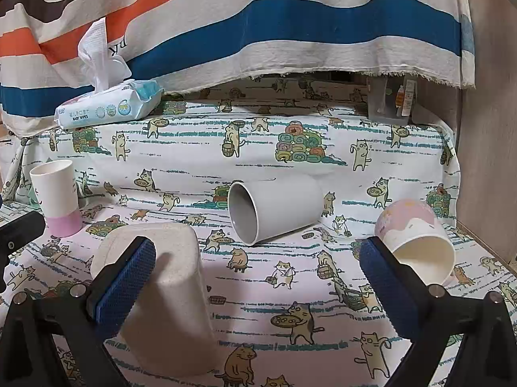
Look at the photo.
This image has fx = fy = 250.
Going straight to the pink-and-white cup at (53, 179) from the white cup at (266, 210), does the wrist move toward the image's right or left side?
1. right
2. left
2
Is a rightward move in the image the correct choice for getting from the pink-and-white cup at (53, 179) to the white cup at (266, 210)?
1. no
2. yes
2
